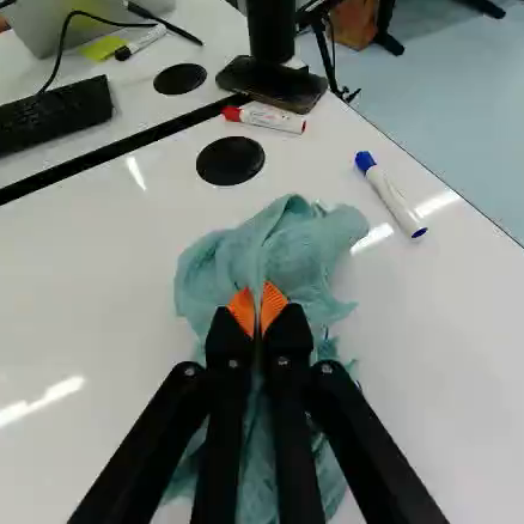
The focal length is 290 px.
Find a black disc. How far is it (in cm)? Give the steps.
Location: (232, 159)
Edges: (197, 171), (262, 150)
Span in the image = √((262 − 197)² + (171 − 150)²) = 68 px
True span ≈ 8.8 cm
Depth = focal length × true span / span in the image = 290 × 8.8 / 68 = 37.5 cm
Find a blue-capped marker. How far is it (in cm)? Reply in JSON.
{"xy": [407, 219], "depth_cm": 28.8}
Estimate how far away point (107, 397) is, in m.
0.239
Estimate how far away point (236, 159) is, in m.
0.369
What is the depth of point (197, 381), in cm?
12.0
